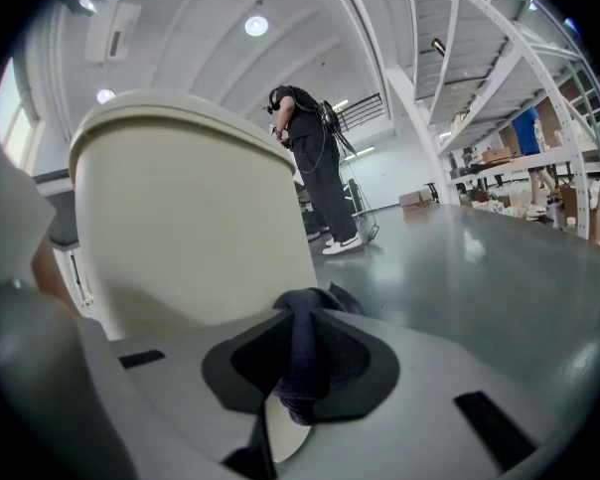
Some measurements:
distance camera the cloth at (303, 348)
about 0.095 m
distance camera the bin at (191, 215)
about 0.083 m
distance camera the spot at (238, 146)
about 0.117 m
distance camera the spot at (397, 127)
about 3.411 m
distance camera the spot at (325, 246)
about 1.550 m
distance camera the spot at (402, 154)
about 4.094 m
